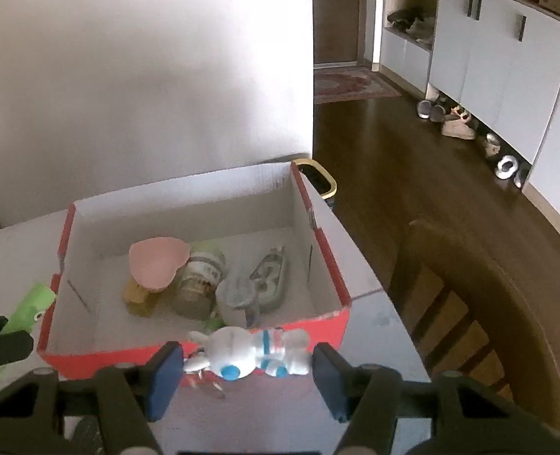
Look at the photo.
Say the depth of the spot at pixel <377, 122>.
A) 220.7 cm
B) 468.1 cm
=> A) 220.7 cm
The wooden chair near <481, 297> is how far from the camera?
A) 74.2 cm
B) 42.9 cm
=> B) 42.9 cm
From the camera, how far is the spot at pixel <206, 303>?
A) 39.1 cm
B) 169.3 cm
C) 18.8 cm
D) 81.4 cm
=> A) 39.1 cm
